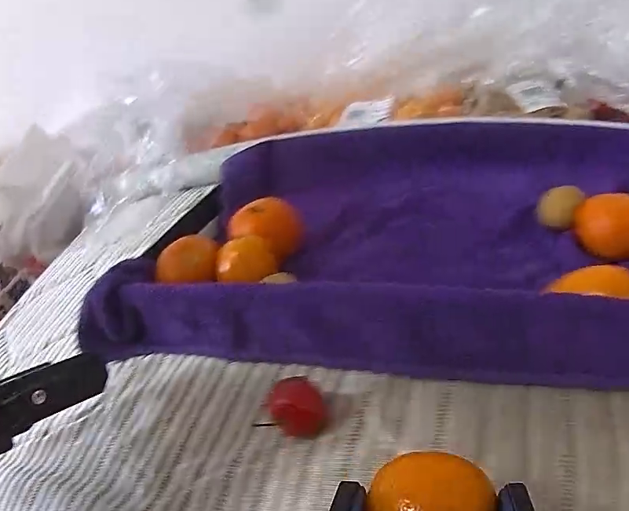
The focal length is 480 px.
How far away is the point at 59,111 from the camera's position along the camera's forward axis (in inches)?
27.97

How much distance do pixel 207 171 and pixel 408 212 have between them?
0.239m

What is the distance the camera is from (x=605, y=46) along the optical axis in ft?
1.125

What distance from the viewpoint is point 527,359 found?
164 millimetres

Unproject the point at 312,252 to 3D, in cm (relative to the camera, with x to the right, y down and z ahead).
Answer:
(-0.1, -0.2, 29.2)

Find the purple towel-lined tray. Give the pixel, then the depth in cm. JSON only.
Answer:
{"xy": [422, 333], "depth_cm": 18.0}

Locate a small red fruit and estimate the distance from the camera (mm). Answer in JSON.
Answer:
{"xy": [297, 405], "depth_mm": 176}

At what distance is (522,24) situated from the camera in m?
0.397

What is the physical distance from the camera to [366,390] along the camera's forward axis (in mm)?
193

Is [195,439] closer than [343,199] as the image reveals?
Yes

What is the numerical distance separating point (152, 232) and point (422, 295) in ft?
1.044

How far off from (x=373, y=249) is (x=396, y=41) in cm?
29.8

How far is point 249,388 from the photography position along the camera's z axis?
8.48 inches

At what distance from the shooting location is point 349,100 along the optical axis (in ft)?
1.581

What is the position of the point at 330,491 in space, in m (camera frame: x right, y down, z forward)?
(0.003, 0.082, 0.156)

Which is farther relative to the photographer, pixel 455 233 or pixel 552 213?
pixel 455 233

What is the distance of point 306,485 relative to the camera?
16.2 cm

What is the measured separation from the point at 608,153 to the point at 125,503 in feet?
1.137

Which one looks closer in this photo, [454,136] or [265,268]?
[265,268]
